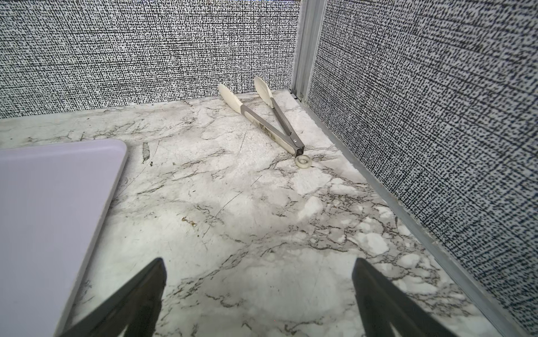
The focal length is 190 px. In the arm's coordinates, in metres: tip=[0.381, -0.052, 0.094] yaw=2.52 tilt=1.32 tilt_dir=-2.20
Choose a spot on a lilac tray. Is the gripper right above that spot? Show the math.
Lilac tray: at (58, 180)
Spot straight below the gripper: (256, 315)
Error right in the picture ≈ -0.249 m
Error up in the picture ≈ 0.128 m
Picture right, in the arm's axes = (cos(yaw), sin(yaw)) = (cos(2.52), sin(2.52)) = (-0.813, 0.582)
Picture up, in the arm's axes = (-sin(yaw), cos(yaw)) = (-0.582, -0.813)
Move = error right * picture right + error up * picture up = -0.249 * (-0.813, 0.582) + 0.128 * (-0.582, -0.813) = (0.128, -0.249) m
Target = tip + move = (0.381, -0.052) + (0.128, -0.249) = (0.509, -0.301) m
Distance to move = sqrt(0.128^2 + (-0.249)^2) = 0.280 m
Lined up (within 0.02 m)? 0.280 >= 0.02, so no
